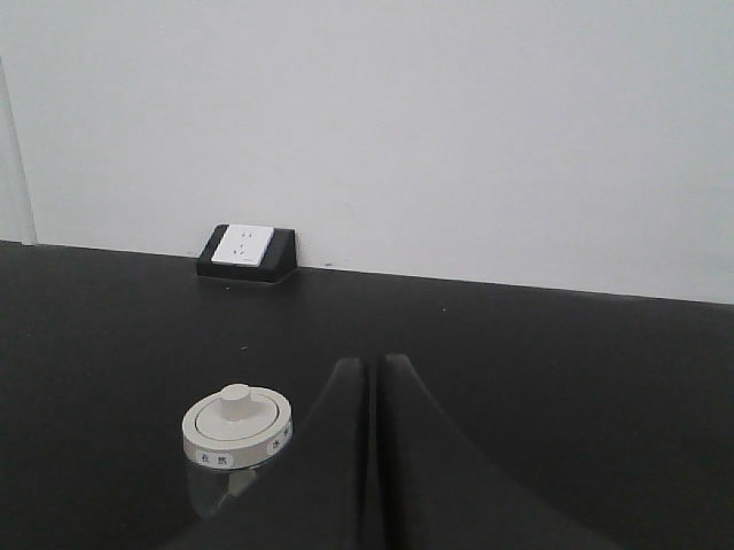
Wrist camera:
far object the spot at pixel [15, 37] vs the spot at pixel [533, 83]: The spot at pixel [15, 37].
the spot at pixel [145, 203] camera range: 106 centimetres.
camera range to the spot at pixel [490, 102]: 83 centimetres.
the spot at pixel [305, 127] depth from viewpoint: 92 centimetres.
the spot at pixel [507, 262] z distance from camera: 90 centimetres.
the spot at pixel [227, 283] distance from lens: 92 centimetres.
